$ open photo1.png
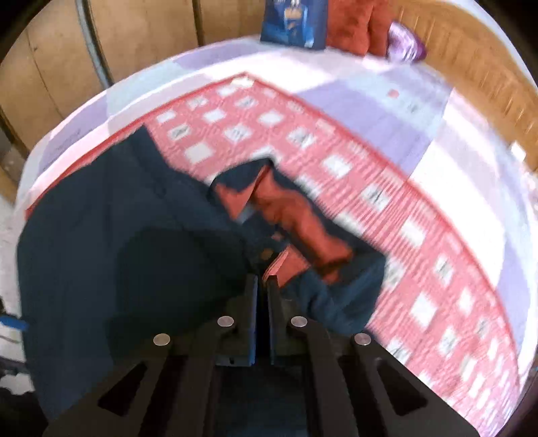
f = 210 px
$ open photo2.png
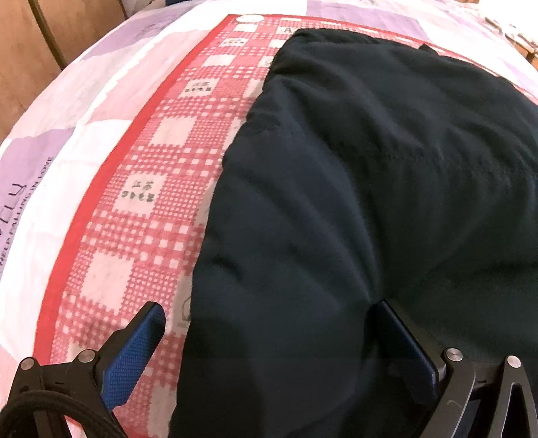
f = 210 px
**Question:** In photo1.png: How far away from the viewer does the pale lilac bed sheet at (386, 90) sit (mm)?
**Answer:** 442

